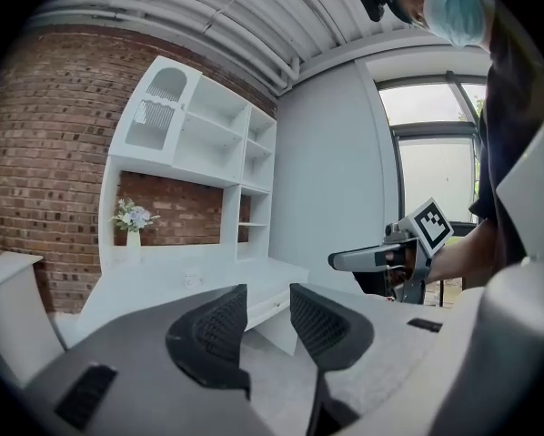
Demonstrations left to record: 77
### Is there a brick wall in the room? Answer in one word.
Yes

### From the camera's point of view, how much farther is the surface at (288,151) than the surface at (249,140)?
17.6 inches

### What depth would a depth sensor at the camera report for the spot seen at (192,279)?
18.1 inches

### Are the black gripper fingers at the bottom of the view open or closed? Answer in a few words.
They are open.

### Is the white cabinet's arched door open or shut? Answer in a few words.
It is shut.

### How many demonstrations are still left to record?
There are 77 demonstrations left to record.

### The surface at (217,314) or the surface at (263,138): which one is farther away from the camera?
the surface at (263,138)

